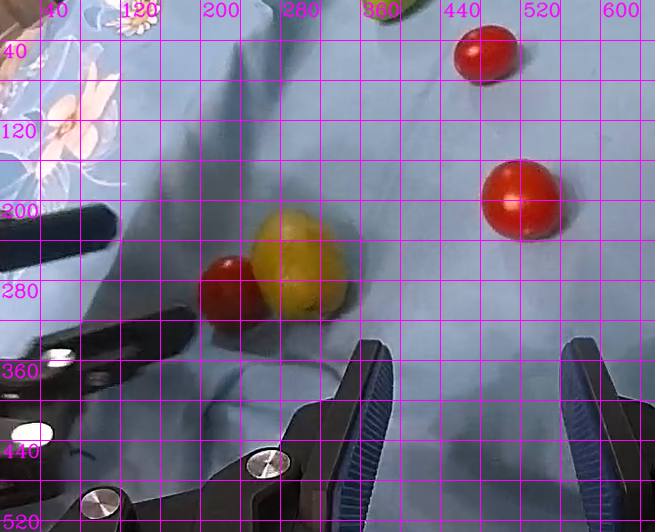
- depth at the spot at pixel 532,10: 10 in
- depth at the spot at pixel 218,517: 3 in
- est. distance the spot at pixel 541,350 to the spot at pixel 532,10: 7 in
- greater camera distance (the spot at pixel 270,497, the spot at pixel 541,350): The spot at pixel 541,350
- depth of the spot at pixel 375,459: 4 in
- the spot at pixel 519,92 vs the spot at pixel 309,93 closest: The spot at pixel 519,92
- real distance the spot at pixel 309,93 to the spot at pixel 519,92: 4 in
